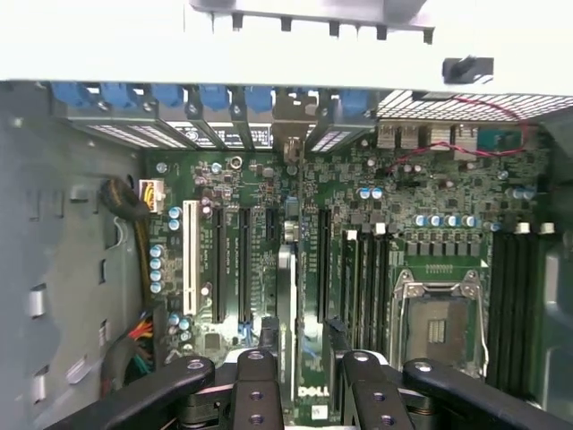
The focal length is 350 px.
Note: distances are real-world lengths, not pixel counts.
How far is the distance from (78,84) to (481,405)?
17.6cm

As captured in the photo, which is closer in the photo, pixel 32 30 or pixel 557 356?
pixel 32 30

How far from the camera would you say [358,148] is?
0.268m

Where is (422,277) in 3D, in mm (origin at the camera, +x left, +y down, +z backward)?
(-108, 46, -279)

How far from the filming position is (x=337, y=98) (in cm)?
16.1

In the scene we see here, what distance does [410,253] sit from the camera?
273 mm

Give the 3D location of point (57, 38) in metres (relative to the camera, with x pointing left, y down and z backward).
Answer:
(0.076, -0.060, -0.116)

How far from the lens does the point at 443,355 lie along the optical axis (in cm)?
28.2

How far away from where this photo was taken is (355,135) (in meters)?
0.190

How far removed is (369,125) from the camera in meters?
0.164

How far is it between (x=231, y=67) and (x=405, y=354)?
0.834 ft

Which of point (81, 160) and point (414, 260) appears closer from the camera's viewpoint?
point (81, 160)

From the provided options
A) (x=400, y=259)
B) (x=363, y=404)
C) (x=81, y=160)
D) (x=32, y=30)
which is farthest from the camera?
(x=400, y=259)

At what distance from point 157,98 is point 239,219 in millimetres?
132

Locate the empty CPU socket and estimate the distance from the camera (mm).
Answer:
(436, 328), 281 mm

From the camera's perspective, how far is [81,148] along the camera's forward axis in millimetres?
183

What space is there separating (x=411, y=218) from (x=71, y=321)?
23.6 cm

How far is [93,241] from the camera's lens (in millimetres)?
200

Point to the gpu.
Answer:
(286, 296)
